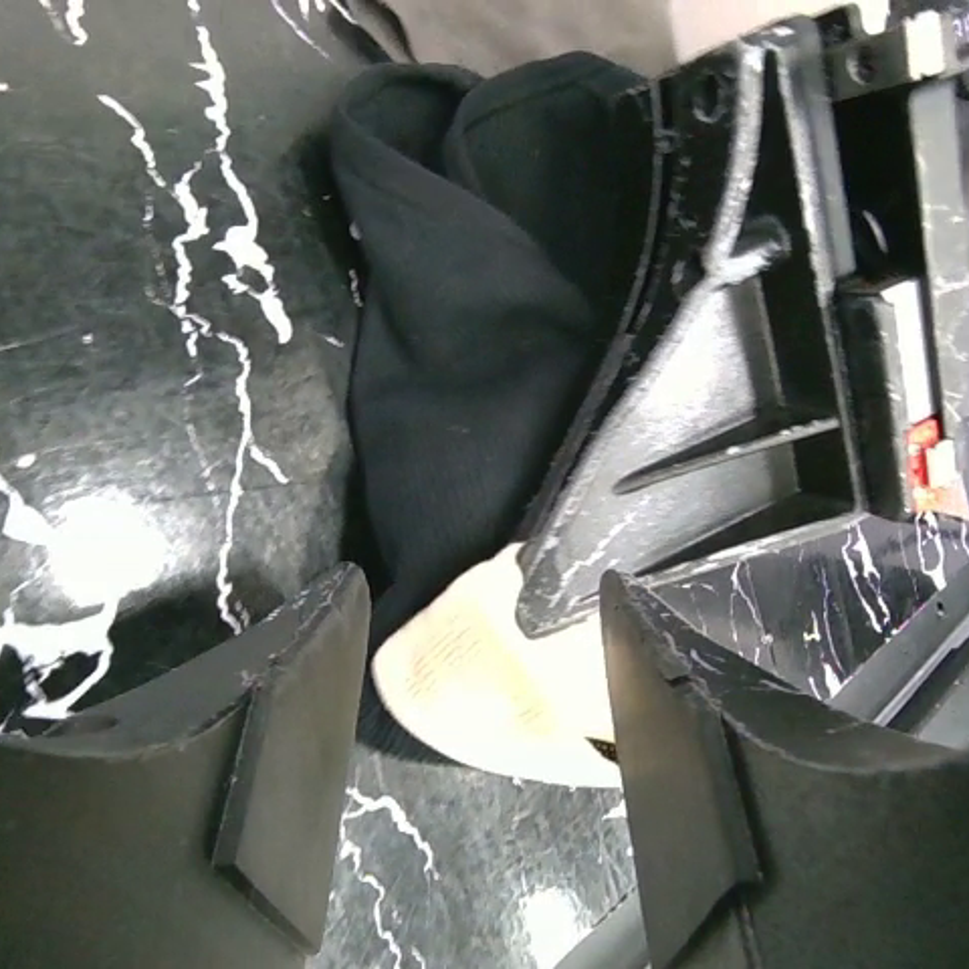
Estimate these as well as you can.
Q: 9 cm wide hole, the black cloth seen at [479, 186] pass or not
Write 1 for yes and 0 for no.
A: 1
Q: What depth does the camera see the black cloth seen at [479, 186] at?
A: About 18.8 cm.
